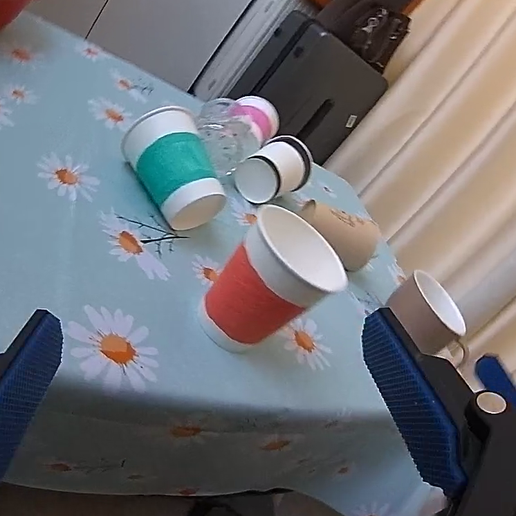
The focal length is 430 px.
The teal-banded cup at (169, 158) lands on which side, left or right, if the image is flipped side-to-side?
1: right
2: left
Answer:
1
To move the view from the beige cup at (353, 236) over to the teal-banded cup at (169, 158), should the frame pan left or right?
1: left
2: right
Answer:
1
